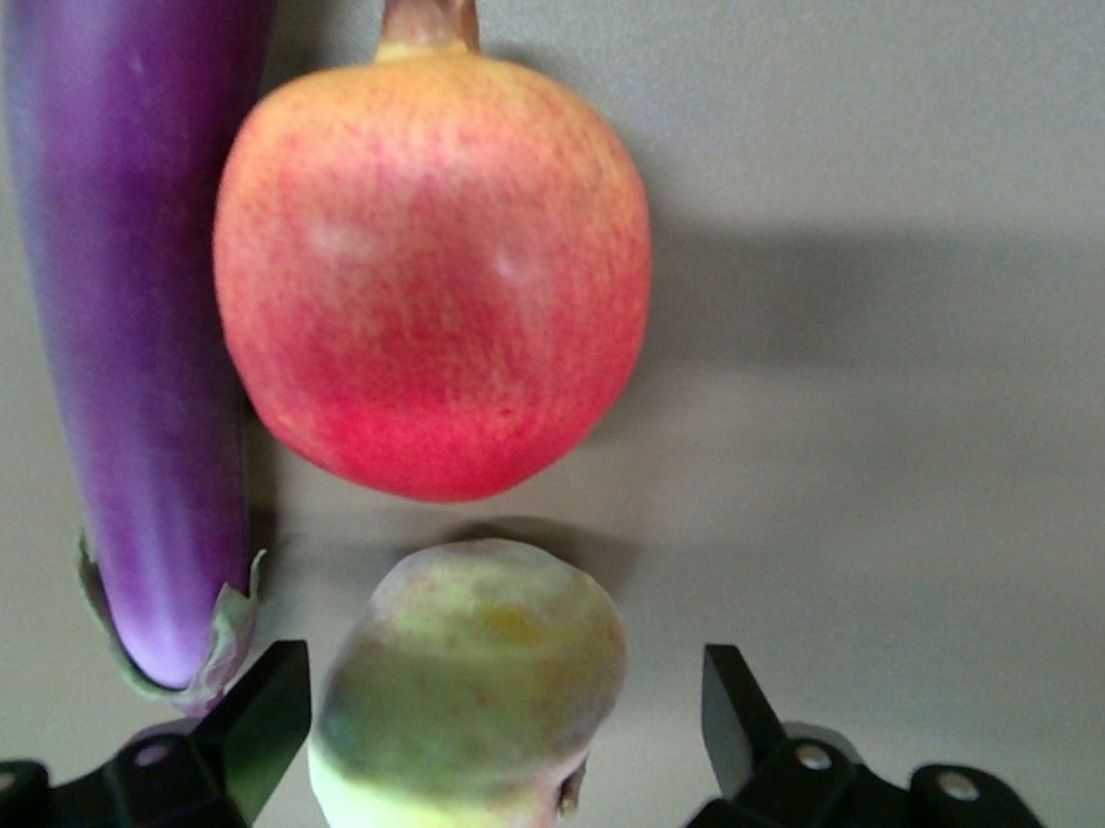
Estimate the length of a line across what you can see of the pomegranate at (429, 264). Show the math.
Physical size ≈ 6.9 cm
Edge pixels: (287, 84), (572, 447)
Size in pixels = sqrt((572 - 287)^2 + (447 - 84)^2) = 462 px
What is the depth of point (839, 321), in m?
0.157
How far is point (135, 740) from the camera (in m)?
0.108
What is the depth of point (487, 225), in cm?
8.8
